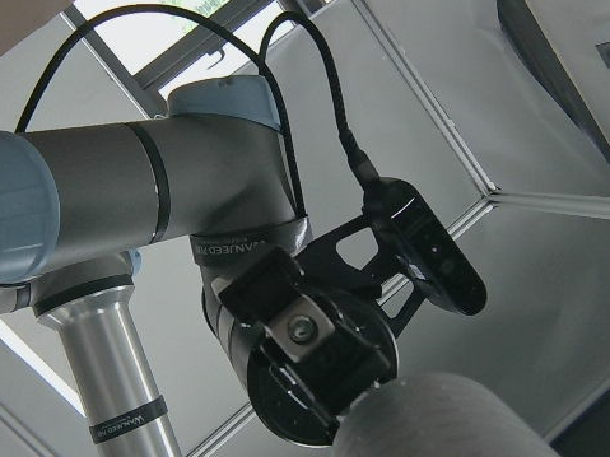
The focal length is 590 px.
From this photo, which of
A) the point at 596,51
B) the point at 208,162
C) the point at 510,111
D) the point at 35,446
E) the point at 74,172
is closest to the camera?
the point at 74,172

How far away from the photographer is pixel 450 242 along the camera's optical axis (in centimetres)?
29.6

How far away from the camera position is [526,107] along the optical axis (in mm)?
3043

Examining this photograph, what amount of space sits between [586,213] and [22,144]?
108.7 centimetres

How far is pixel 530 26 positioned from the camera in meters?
2.928

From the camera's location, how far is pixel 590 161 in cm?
312.4

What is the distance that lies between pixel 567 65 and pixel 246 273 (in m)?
3.143

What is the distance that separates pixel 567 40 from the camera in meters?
2.814

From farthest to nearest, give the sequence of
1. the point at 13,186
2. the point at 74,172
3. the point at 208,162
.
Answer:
the point at 208,162 > the point at 74,172 > the point at 13,186

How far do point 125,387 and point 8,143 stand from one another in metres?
0.333

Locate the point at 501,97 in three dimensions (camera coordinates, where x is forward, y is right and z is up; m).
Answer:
(3.006, 0.985, 0.658)

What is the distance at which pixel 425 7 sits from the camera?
9.292ft

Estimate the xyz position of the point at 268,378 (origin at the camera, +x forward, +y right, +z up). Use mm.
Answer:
(267, -17, -68)

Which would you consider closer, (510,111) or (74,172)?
(74,172)

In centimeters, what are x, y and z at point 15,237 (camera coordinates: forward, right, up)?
(28.9, -14.2, -0.4)

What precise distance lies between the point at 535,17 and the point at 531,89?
1.149 feet

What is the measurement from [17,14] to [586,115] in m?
2.800

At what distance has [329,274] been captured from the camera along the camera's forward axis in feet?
1.031

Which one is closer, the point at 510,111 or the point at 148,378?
the point at 148,378

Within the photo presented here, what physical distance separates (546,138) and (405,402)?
3.202 m

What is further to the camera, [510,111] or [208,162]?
[510,111]

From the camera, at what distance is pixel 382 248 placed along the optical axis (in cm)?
32.8

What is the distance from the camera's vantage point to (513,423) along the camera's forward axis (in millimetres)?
142
